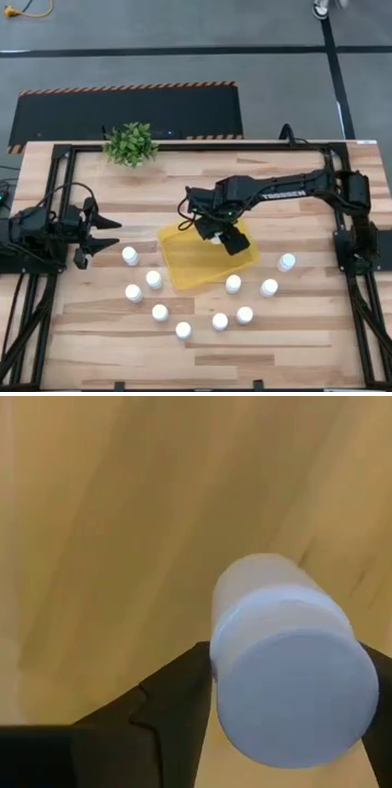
- camera distance the surface at x=178, y=613 minus the cap at x=226, y=632 (inches): 3
- farther one between the surface at x=129, y=437 and the surface at x=183, y=655: surface at x=129, y=437
- distant one of the surface at x=368, y=649, the surface at x=79, y=736: surface at x=368, y=649
- depth reading for the surface at x=185, y=607 (inches): 6
- the surface at x=220, y=420 distance from lens (inches): 6
- 3D distance between the surface at x=183, y=655 and the surface at x=368, y=649 (inches): 2
- real distance the surface at x=178, y=613 to the cap at x=226, y=632 (inches): 3
